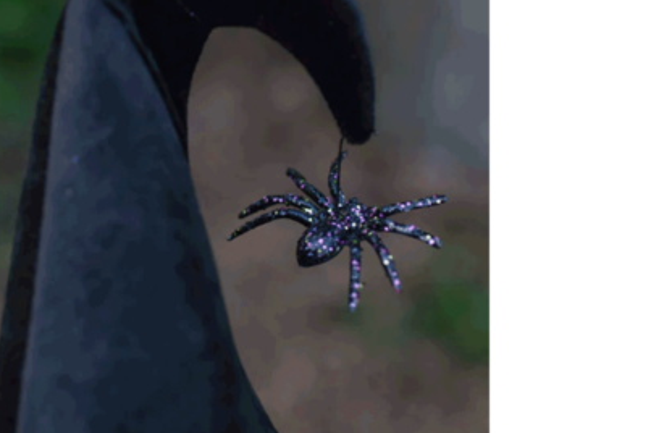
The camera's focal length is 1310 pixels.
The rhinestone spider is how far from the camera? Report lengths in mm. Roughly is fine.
487 mm

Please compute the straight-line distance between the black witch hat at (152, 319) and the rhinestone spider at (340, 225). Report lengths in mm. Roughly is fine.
98 mm

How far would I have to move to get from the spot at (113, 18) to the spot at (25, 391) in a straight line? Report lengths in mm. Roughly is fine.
129 mm

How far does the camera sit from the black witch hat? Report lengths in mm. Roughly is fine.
422 mm

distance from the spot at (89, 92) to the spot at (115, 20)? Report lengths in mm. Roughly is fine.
29 mm

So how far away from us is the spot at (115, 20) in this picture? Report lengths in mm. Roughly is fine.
452 mm

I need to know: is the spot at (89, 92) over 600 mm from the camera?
no

